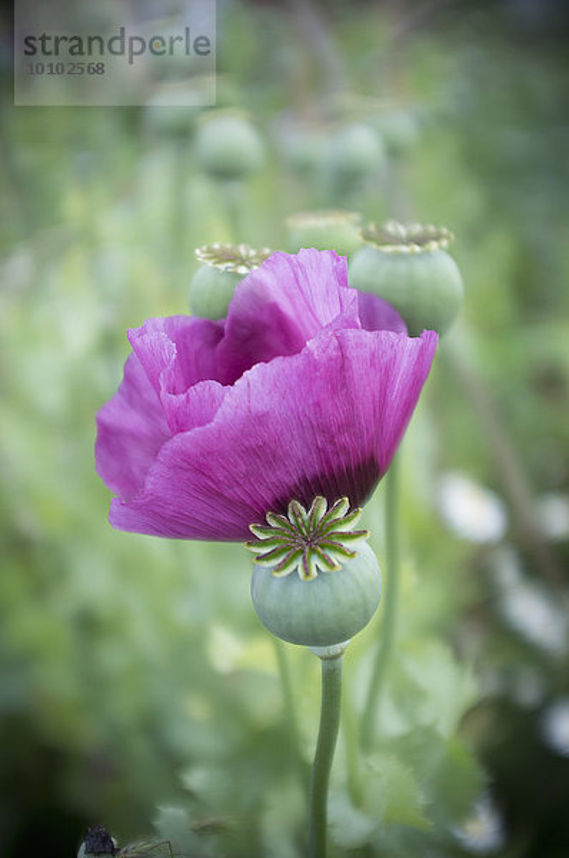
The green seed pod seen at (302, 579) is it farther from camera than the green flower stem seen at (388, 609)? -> No
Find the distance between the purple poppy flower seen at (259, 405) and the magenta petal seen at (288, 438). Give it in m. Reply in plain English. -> The Euclidean distance from the purple poppy flower seen at (259, 405) to the magenta petal seen at (288, 438) measures 0.014 m.
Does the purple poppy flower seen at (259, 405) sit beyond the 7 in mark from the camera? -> Yes
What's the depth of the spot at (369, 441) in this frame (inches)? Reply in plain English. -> The camera is separated from the spot at (369, 441) by 13.2 in.
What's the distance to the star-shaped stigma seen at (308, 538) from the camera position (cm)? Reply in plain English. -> The star-shaped stigma seen at (308, 538) appears at a camera distance of 32.7 cm.
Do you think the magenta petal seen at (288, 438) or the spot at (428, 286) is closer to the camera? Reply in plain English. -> In the depth comparison of the magenta petal seen at (288, 438) and the spot at (428, 286), the closer one is the magenta petal seen at (288, 438).
